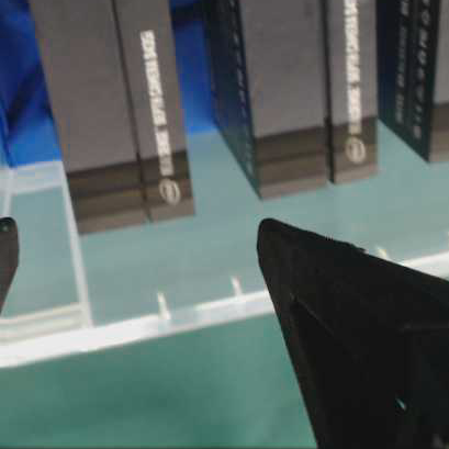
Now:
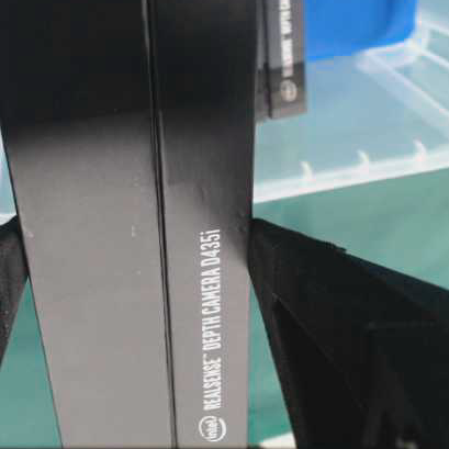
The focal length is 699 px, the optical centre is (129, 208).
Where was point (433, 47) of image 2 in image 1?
out of view
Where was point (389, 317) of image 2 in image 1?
on the gripper
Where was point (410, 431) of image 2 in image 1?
on the gripper
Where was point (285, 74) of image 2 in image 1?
[353, 134]
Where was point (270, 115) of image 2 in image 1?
[333, 183]
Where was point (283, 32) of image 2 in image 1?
[351, 84]
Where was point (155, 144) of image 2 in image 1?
out of view
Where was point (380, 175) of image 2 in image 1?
out of view
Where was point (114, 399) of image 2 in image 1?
out of view
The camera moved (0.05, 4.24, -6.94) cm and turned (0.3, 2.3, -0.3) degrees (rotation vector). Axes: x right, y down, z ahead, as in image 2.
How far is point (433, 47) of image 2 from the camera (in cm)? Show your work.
Match in image 1: out of view, so can't triangulate
Depth by eye ~ 46.4 cm
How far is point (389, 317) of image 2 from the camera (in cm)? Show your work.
Match in image 1: it moves with the camera, so can't triangulate
Depth by eye ~ 9.7 cm
